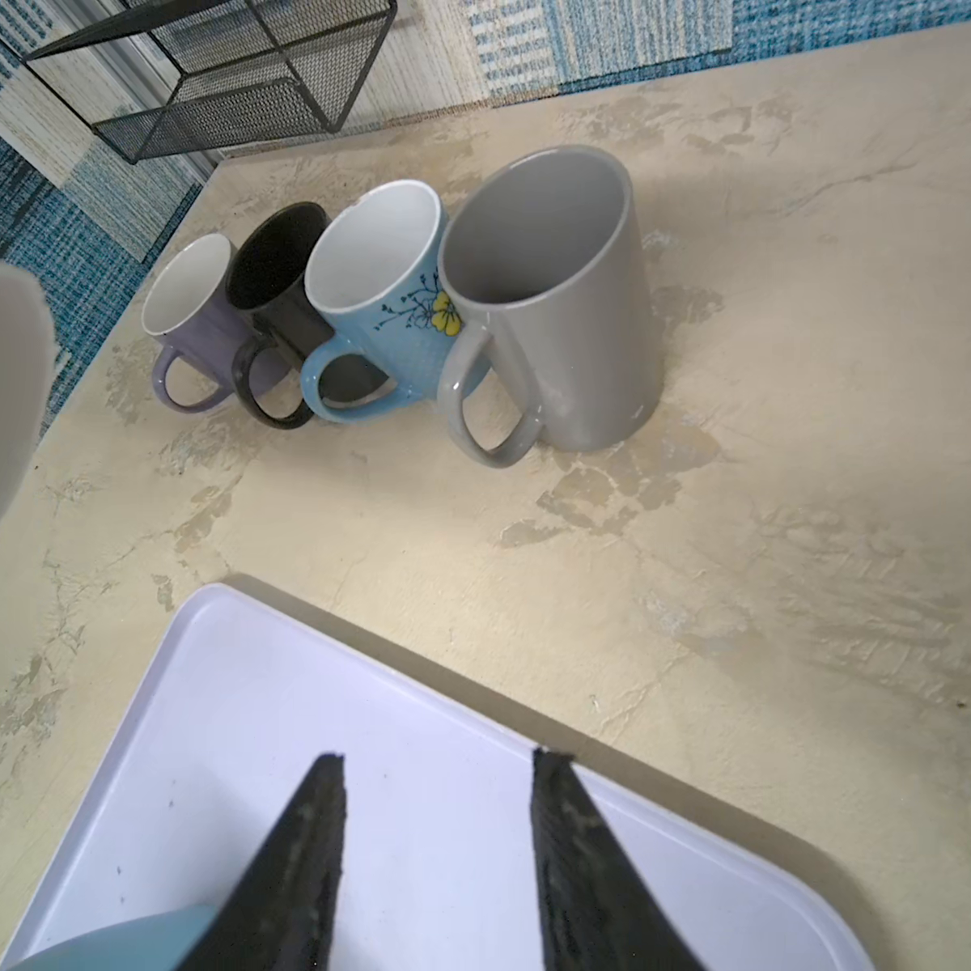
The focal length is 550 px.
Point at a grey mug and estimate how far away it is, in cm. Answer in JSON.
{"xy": [541, 244], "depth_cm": 26.4}
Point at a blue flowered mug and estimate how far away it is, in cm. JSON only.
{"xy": [396, 305], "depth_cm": 26.6}
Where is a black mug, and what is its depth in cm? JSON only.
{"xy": [294, 237], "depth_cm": 36.9}
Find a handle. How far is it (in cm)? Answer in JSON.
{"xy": [169, 355], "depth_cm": 39.4}
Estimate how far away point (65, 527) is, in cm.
50.3
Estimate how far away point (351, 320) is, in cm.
27.4
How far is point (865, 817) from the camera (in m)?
0.189
